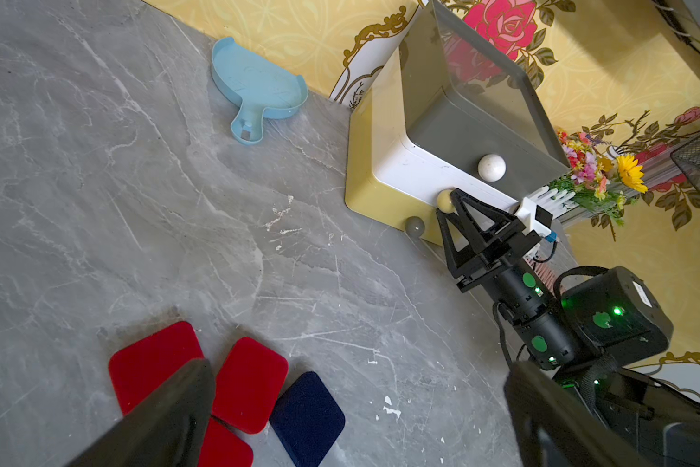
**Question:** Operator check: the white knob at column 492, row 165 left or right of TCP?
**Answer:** right

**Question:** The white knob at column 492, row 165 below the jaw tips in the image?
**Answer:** No.

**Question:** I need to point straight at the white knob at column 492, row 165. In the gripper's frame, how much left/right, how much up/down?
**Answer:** The gripper should go 15.2 centimeters right and 3.3 centimeters down.

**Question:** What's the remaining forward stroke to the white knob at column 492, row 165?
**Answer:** The white knob at column 492, row 165: 26.2 centimeters.

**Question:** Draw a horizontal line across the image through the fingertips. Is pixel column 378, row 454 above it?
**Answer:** No.

